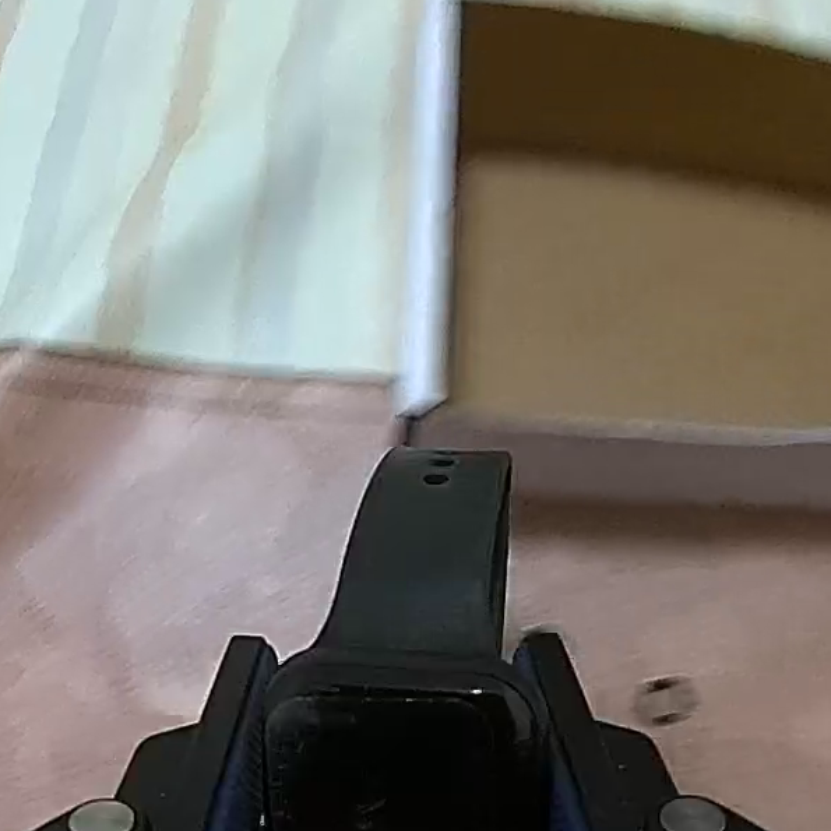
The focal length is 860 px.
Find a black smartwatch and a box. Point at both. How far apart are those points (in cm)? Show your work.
Black smartwatch: at (402, 743), depth ≈ 9.1 cm
Box: at (760, 264), depth ≈ 26.1 cm
Difference in the image plane ≈ 15.1 cm
Depth difference = 26.1 − 9.1 = 17.0 cm
Total distance = √(difference in the image plane² + depth difference²) = √(15.1² + 17.0²) = 22.7 cm
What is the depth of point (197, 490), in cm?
23.2
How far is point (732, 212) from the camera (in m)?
0.266
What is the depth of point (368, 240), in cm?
25.7
